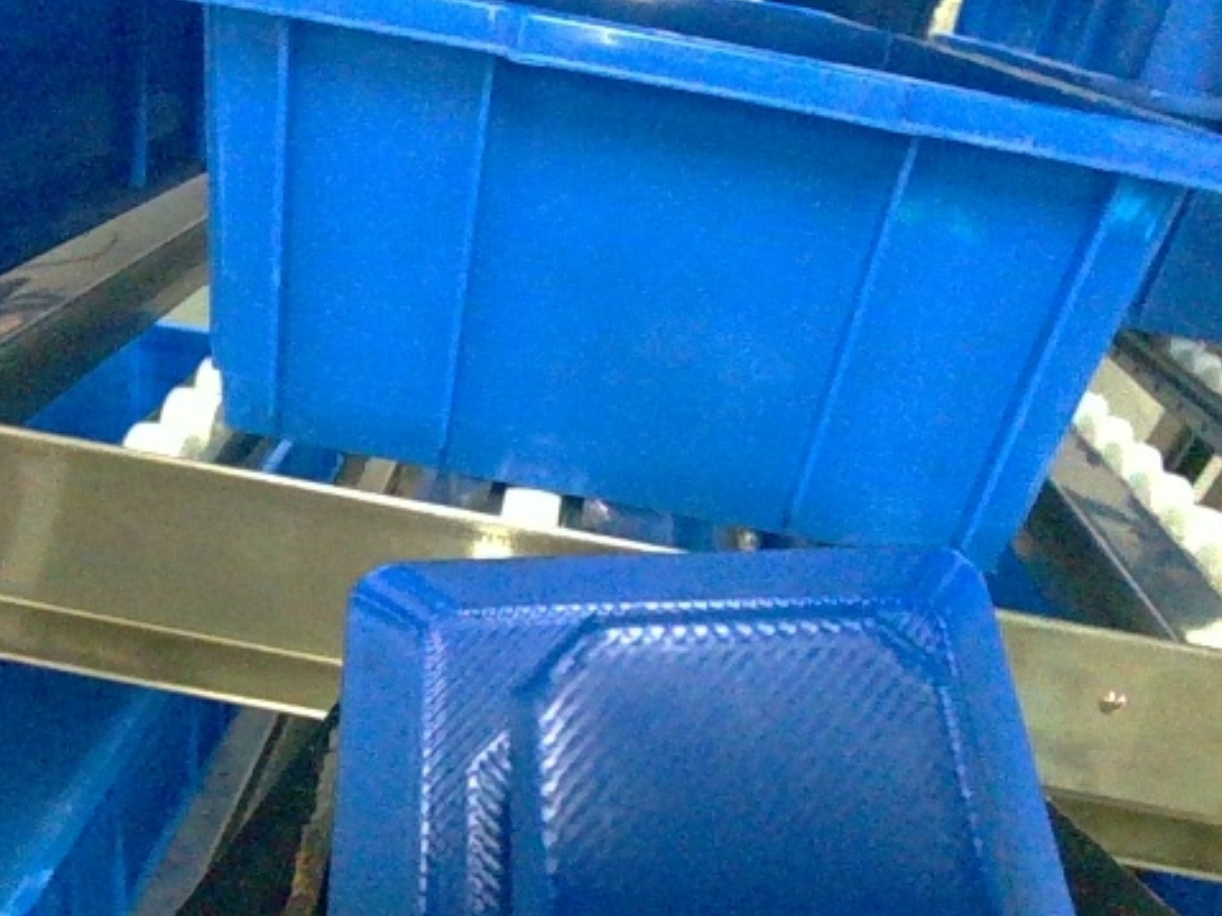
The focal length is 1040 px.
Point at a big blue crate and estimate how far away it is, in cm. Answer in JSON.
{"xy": [690, 253], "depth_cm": 34.2}
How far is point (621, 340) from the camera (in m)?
0.360
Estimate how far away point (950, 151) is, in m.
0.318
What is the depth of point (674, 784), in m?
0.065
